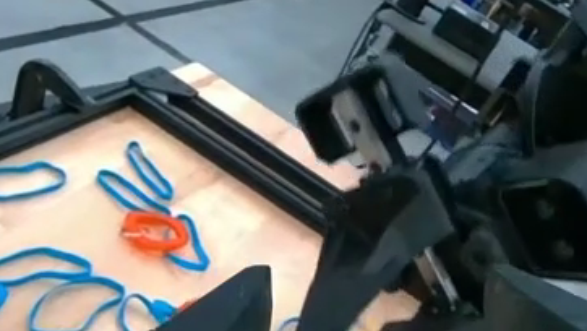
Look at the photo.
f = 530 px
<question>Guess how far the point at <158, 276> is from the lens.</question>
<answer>The point at <158, 276> sits about 0.437 meters away.</answer>
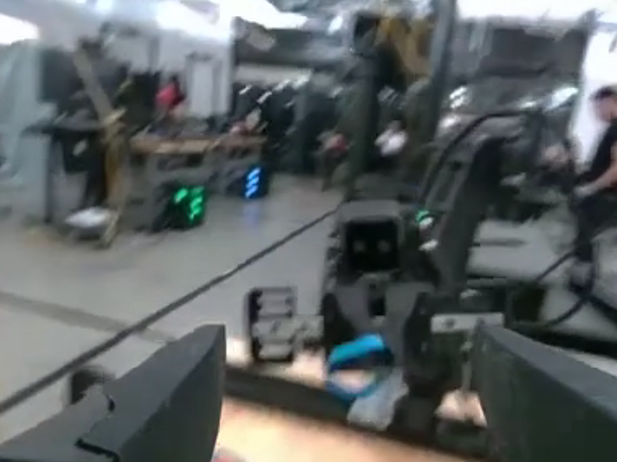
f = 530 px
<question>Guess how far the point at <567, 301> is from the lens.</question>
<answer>The point at <567, 301> sits about 1.099 meters away.</answer>
